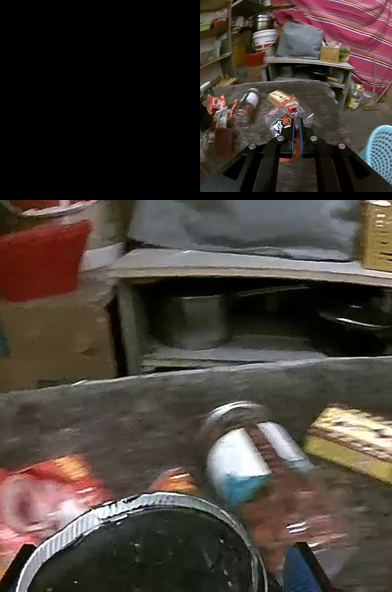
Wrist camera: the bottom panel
Could you estimate how far the red snack packet @ x=29, y=498 is from the camera? Answer in cm. Just the number.
23.2
In the actual world, the yellow box @ x=381, y=452 is how far from the red snack packet @ x=29, y=498? Answer in cm. Just the number.
25.4
Camera-to-yellow box @ x=381, y=452 range? Answer in cm. Just the number.
31.4
What's the range from the camera to the surface at x=47, y=516? Answer in cm. Just the number.
23.4
What distance separates the surface at x=268, y=308 from the surface at x=155, y=390? Answer in cm. Just the number.
70.1
farther from camera: the surface at x=287, y=345 or the surface at x=381, y=365?
surface at x=287, y=345
how far away is the surface at x=155, y=390 from the camera in this shot
Answer in cm. Just the number.
42.6
